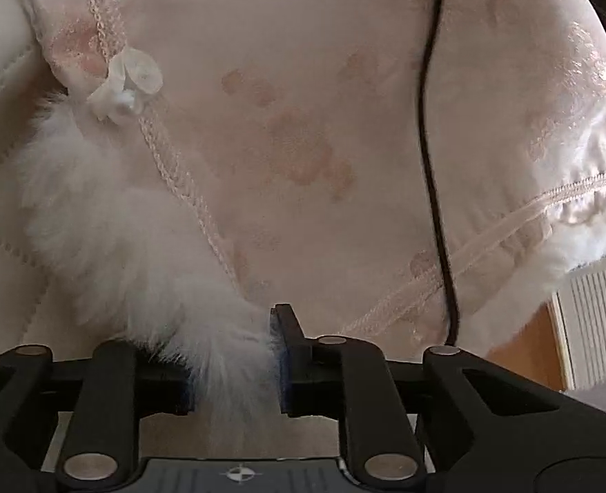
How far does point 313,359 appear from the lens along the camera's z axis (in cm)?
10.4

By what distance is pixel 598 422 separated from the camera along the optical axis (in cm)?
6.9

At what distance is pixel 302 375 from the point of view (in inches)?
3.90

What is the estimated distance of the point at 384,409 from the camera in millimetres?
79

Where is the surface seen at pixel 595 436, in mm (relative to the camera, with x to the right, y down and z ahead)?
(46, 30, 66)

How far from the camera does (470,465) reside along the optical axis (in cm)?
6.3

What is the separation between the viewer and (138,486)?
0.057 meters

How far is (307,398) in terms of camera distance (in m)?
0.099

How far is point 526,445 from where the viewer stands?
6.6 centimetres

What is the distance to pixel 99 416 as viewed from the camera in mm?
72
